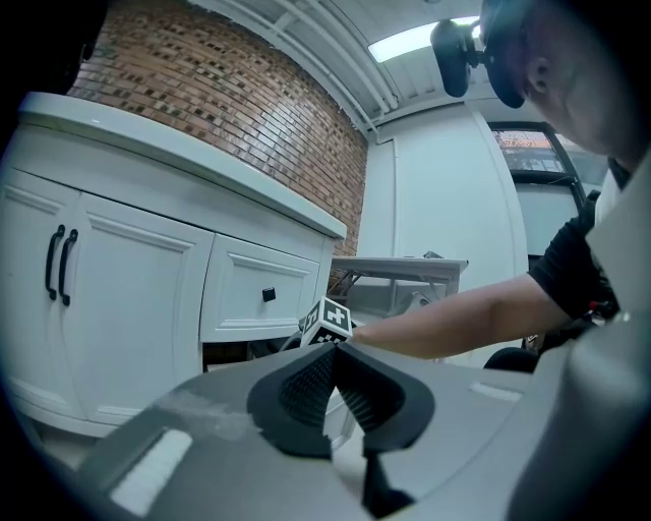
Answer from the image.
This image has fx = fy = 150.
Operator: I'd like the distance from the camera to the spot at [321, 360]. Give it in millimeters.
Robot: Depth: 81 mm.
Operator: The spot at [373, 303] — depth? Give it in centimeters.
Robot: Its depth is about 116.1 cm.
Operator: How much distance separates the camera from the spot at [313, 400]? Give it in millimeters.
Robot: Its depth is about 70 mm.
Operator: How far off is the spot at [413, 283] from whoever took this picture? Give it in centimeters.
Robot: That's 102.2 cm.
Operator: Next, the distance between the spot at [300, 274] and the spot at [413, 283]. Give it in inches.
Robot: 36.7 in or so.
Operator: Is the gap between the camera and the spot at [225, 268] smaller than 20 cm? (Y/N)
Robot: N.
